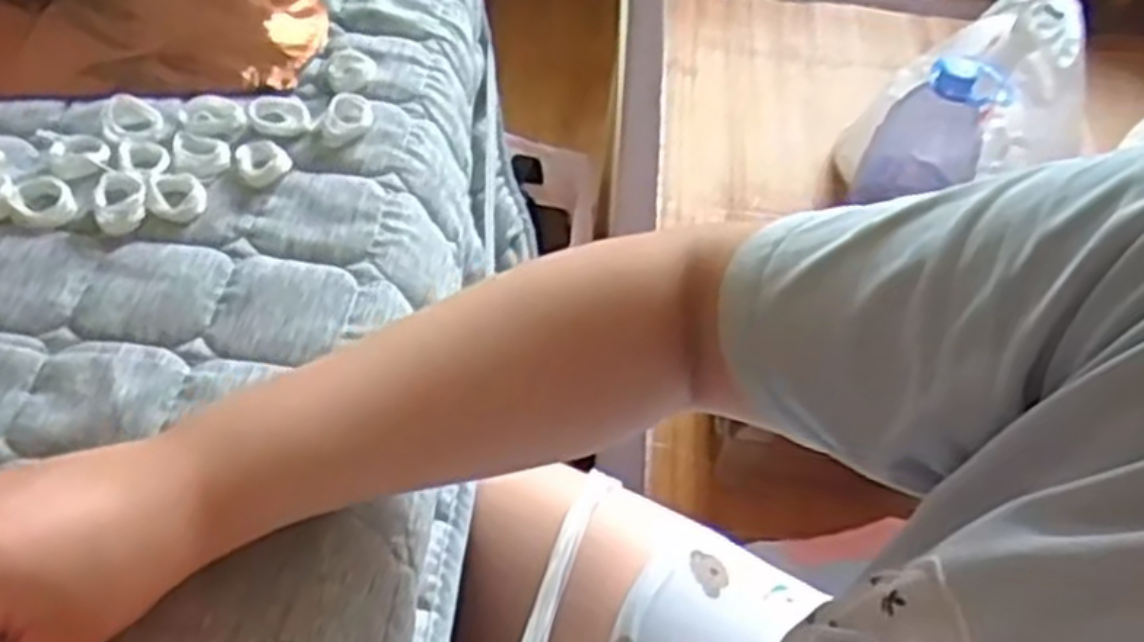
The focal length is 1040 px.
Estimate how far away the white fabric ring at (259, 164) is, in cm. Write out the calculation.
Opposite edges: (235, 164), (293, 164)
Physical size ≈ 3.1 cm
Apparent size = 293 - 235 = 58 px
Depth = focal length × physical size / apparent size = 1040 × 3.1 / 58 = 55.6 cm
